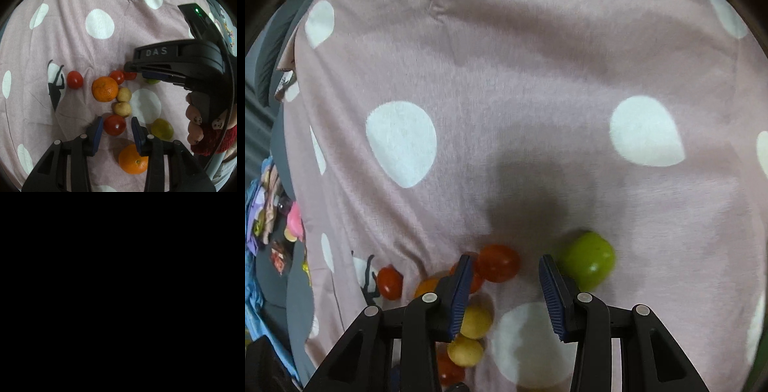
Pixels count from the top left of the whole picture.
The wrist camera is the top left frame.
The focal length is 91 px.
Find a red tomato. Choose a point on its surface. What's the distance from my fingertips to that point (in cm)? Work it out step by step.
Where the fingertips would meet: at (118, 120), depth ~ 13.1 cm
Red tomato: at (115, 125), depth ~ 11.4 cm
Forward = object depth - fingertip depth = 11.4 - 13.1 = -1.7 cm
Right of the fingertips ~ -0.5 cm
Down from the fingertips ~ 0.2 cm
Total distance = sqrt(forward**2 + right**2 + down**2) = sqrt((-1.7)**2 + (-0.5)**2 + 0.2**2) = 1.8 cm
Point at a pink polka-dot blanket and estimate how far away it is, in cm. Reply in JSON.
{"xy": [59, 37], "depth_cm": 10.9}
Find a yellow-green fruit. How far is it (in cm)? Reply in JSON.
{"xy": [162, 129], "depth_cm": 12.5}
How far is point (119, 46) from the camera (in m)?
0.166
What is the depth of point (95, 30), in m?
0.136
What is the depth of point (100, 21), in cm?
13.2
